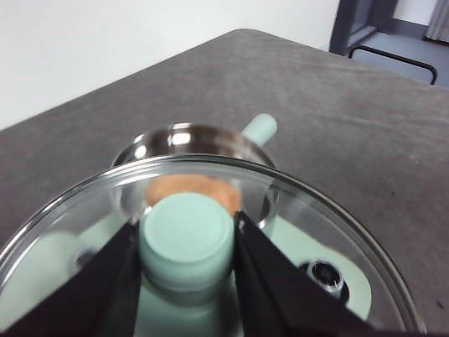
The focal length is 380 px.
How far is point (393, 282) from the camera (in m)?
0.143
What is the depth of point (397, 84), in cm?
78.3
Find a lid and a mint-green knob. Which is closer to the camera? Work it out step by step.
Lid: pixel (319, 236), depth: about 17.8 cm
Mint-green knob: pixel (187, 230), depth: about 11.3 cm
Compare the depths: 11.3 < 17.8
Answer: mint-green knob
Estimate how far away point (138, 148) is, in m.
0.388
